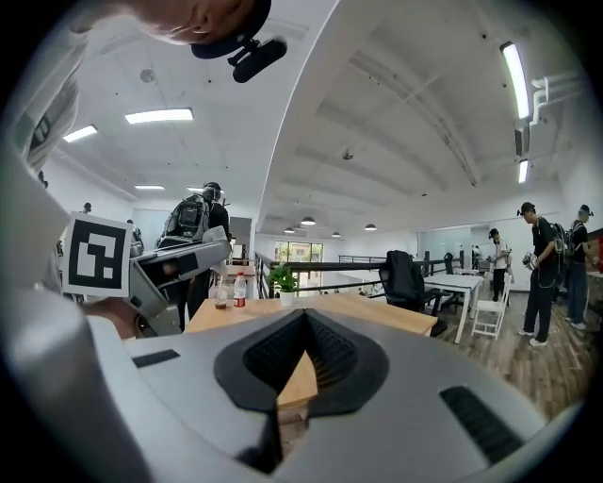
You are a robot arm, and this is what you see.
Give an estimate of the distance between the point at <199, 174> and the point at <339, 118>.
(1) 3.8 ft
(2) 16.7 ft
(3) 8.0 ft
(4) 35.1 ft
2
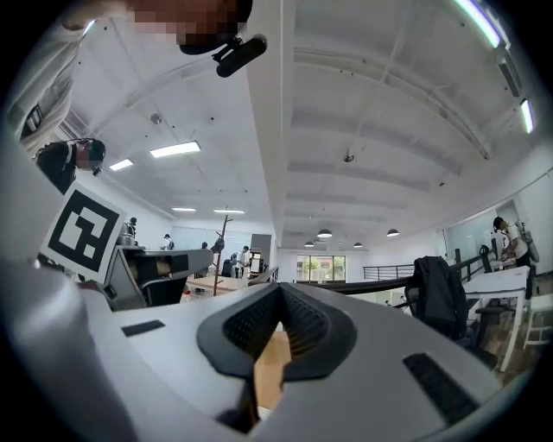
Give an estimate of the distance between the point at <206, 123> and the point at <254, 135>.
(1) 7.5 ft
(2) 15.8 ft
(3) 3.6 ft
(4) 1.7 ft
3
